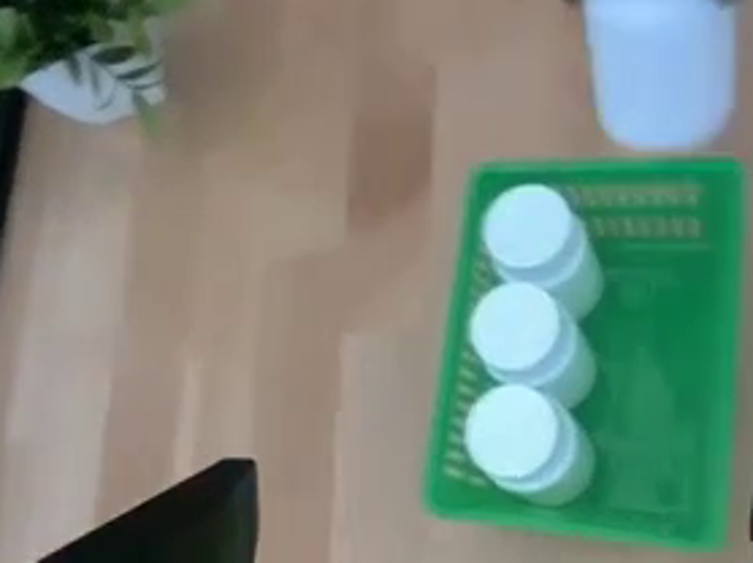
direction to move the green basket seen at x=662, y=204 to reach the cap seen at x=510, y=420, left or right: left
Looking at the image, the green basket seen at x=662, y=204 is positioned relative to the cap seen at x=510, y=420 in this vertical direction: up.
